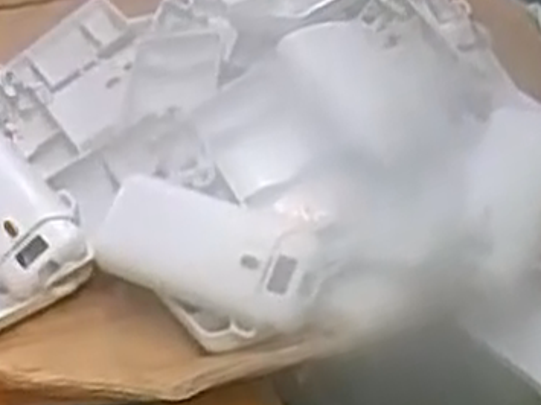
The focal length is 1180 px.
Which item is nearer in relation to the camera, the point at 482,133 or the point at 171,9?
the point at 482,133

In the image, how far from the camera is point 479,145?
0.521 metres

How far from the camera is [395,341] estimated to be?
476 millimetres

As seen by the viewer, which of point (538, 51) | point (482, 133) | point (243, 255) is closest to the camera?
point (243, 255)

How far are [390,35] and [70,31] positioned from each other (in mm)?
168

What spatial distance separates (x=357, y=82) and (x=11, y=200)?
16.3cm

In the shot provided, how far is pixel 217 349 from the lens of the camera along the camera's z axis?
47.5cm

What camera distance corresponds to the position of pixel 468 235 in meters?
0.491

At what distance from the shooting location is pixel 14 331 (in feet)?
1.671

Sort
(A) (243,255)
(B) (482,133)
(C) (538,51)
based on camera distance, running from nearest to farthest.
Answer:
(A) (243,255)
(B) (482,133)
(C) (538,51)

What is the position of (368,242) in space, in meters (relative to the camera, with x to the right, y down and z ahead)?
(0.040, 0.016, 0.485)

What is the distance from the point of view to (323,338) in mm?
472

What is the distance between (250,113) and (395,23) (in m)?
0.109

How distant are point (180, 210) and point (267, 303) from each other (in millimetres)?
53

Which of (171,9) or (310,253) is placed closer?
(310,253)

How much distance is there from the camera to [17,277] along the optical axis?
19.61 inches

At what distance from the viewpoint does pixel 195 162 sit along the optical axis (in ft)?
1.631

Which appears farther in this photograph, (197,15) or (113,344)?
(197,15)

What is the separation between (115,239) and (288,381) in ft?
0.301

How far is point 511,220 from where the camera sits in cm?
49.5

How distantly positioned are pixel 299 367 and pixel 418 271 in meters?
0.063

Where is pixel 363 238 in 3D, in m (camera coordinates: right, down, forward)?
(0.038, 0.015, 0.485)

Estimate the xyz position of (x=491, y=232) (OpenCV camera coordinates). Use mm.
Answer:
(91, 12, 492)
